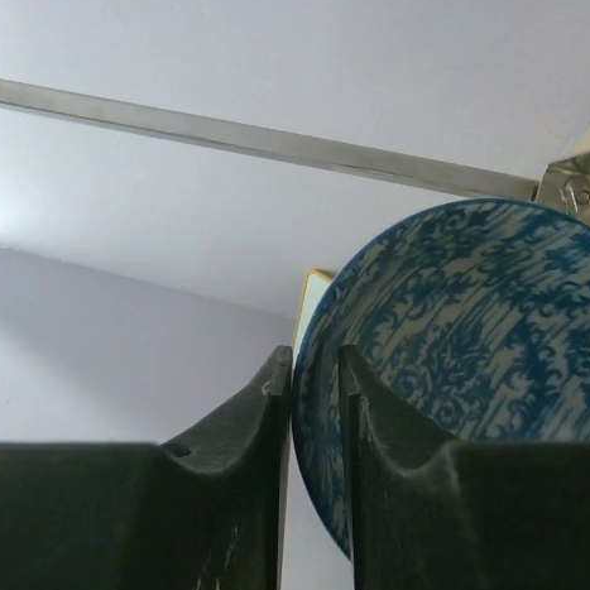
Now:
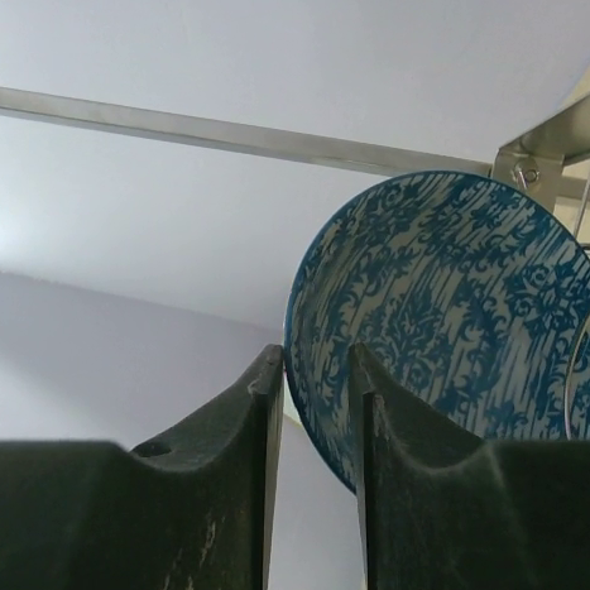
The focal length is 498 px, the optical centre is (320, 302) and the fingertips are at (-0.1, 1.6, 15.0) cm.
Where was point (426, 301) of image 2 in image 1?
[474, 335]
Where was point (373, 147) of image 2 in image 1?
[401, 156]
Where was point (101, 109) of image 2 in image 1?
[105, 106]
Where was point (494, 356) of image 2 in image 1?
[539, 413]
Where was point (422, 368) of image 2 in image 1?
[454, 407]
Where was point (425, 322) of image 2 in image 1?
[468, 358]
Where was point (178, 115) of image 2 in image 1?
[189, 115]
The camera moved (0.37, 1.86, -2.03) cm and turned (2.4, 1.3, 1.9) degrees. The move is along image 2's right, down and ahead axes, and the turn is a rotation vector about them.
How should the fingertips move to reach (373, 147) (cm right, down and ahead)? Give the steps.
Match in image 1: (401, 156)
Lens distortion: small
Without the rotation = (401, 156) rotated by (-2.4, -1.3, -1.9) degrees = (384, 176)
Shift in y = 176 - 147 = 29 px
Pixels from centre = 176 - 302 = -126 px
Depth = (focal length · move down - pixels from centre · move ahead) / shift = (498 · 1.86 - (-126) · (-2.03)) / 29 = (926.28 - 255.78) / 29 = 670.5 / 29 = 23.1 cm
Right of the camera = (x - centre x) · depth / focal length = (373 - 320) · 23.1 / 498 = 2.5 cm
Down from the camera = (y - centre y) · depth / focal length = (147 - 302) · 23.1 / 498 = -7.2 cm
Offset = (right, down, depth) - fingertips = (2.5, -7.2, 23.1) - (-0.1, 1.6, 15.0) = (2.6, -8.8, 8.1) cm
Would closing now pinch that exact spot? no
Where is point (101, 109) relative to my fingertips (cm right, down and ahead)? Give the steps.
Match in image 1: (105, 106)
Lens distortion: small
Without the rotation = (105, 106) rotated by (-2.4, -1.3, -1.9) degrees = (89, 135)
Shift in y = 135 - 109 = 26 px
Pixels from centre = 135 - 302 = -167 px
Depth = (focal length · move down - pixels from centre · move ahead) / shift = (498 · 1.86 - (-167) · (-2.03)) / 26 = (926.28 - 339.01) / 26 = 587.27 / 26 = 22.6 cm
Right of the camera ≈ -10.1 cm
Down from the camera ≈ -8.9 cm
Offset = (right, down, depth) - fingertips = (-10.1, -8.9, 22.6) - (-0.1, 1.6, 15.0) = (-10.0, -10.5, 7.6) cm
Would closing now pinch that exact spot? no
